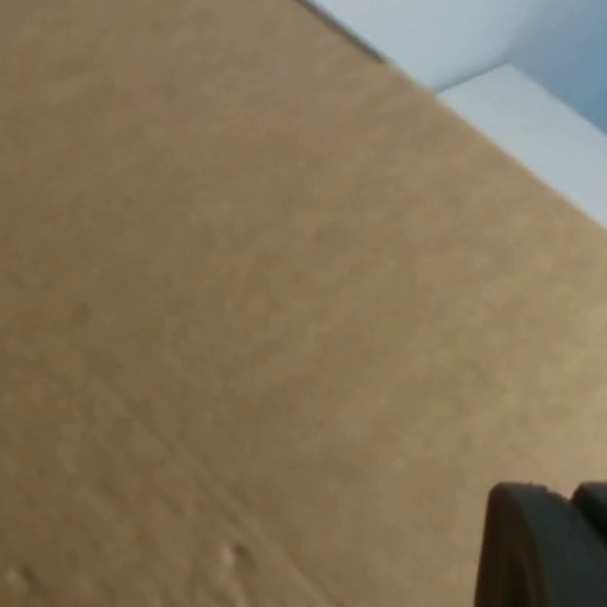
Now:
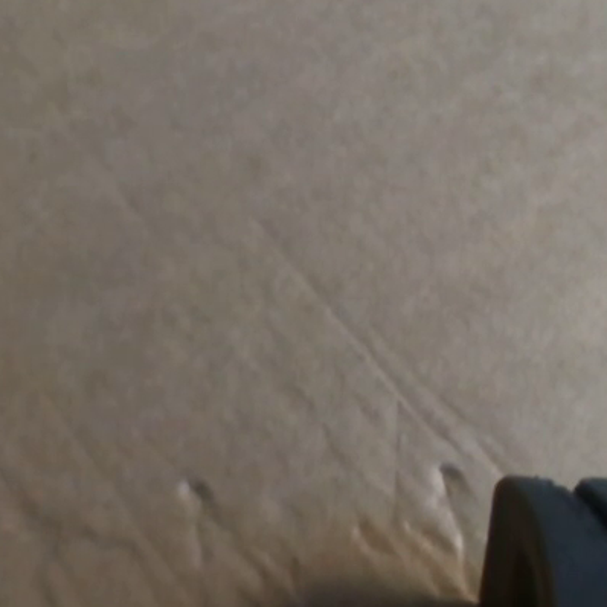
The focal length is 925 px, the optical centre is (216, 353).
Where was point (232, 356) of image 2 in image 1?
[58, 465]
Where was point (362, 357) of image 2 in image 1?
[166, 460]
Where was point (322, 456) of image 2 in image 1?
[130, 542]
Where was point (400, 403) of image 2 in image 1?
[196, 495]
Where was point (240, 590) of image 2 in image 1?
out of view
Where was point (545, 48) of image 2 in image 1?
[325, 208]
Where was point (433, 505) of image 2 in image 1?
[223, 576]
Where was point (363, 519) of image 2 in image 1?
[162, 590]
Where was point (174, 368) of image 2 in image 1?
[9, 477]
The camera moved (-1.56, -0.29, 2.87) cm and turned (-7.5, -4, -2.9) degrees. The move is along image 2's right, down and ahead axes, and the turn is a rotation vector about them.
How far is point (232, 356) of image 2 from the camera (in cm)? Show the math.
Same point in image 1: (58, 465)
Lens distortion: small
With the camera's turn undone = (58, 465) rotated by (7.5, 4, 2.9) degrees = (122, 337)
Shift in x = 122 - 232 = -110 px
Pixels from centre = 122 - 216 = -94 px
Depth = (focal length · move right - pixels from centre · move ahead) / shift = (925 · (-1.56) - (-94) · 2.87) / (-110) = (-1443 - (-269.78)) / (-110) = -1173.22 / (-110) = 10.7 cm
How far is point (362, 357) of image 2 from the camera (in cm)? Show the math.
Same point in image 1: (166, 460)
Lens distortion: small
With the camera's turn undone = (166, 460) rotated by (7.5, 4, 2.9) degrees = (229, 337)
Shift in x = 229 - 362 = -133 px
Pixels from centre = 229 - 216 = 13 px
Depth = (focal length · move right - pixels from centre · move ahead) / shift = (925 · (-1.56) - 13 · 2.87) / (-133) = (-1443 - 37.31) / (-133) = -1480.31 / (-133) = 11.1 cm
